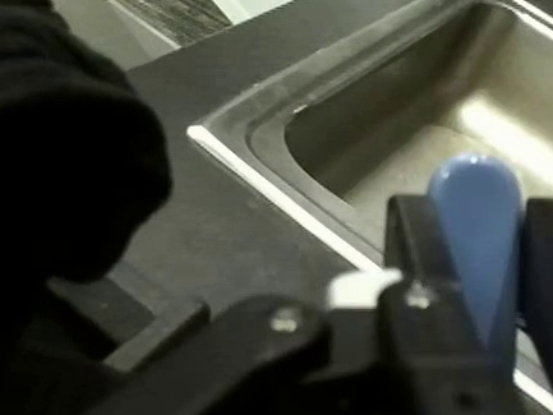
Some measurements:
Operator: Find the real distance, not the image one, between the spot at (x=345, y=196) and the spot at (x=217, y=336). (in m) Digits only.
Robot: 0.671
Operator: What's the distance from my viewpoint to the spot at (x=189, y=238), in m? Digits only.
Robot: 0.496
Operator: Please determine how far apart the spot at (x=496, y=392) and the spot at (x=452, y=406) are. (in m) Digits only.
Robot: 0.006
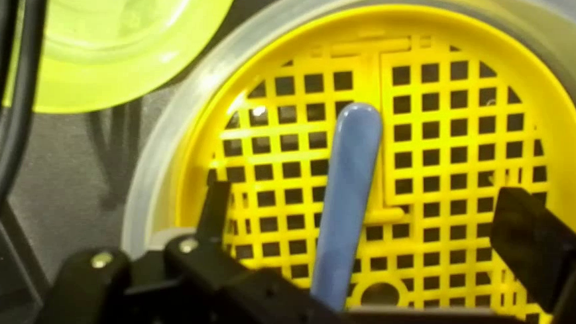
Operator: Find the real distance, not the image one, between the spot at (x=325, y=189) and the spot at (x=402, y=81). (in m) Digits only.
Robot: 0.050
Operator: What's the distance from my viewpoint to the spot at (x=367, y=91), in m? Digits only.
Robot: 0.182
Operator: Please determine how far apart the spot at (x=341, y=43) and the spot at (x=442, y=9) are. (in m) Digits only.
Robot: 0.036
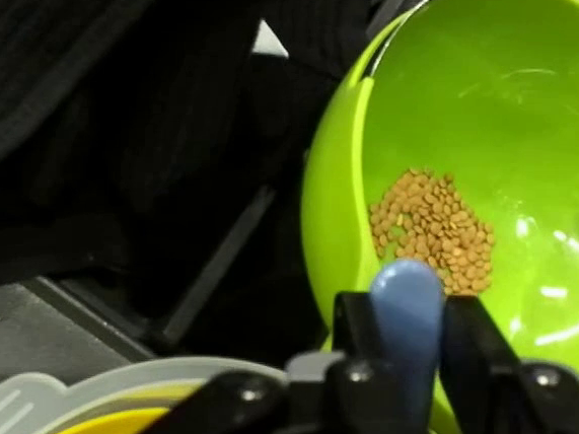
Operator: Find the real distance, not the image one, between the spot at (x=383, y=414) and the spot at (x=41, y=322). (in m) Digits only.
Robot: 0.188
Operator: What's the distance from my viewpoint to the spot at (x=548, y=174), in m? Digits only.
Robot: 0.352
Operator: Please determine how far apart the spot at (x=278, y=216) and the spot at (x=94, y=251) are. (in m) Digits only.
Robot: 0.083
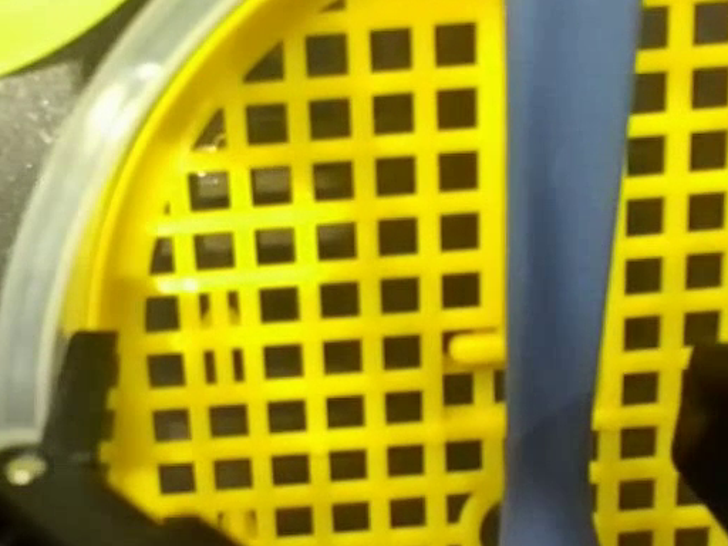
Operator: Find the real distance, not the image one, between the spot at (x=191, y=330) and the spot at (x=195, y=154). (in m) Digits only.
Robot: 0.033
Operator: What's the distance from my viewpoint to the spot at (x=498, y=125), in m? Digits only.
Robot: 0.183
Operator: Please determine how far apart the spot at (x=285, y=73) and the spot at (x=558, y=272) are. (in m) Digits only.
Robot: 0.056
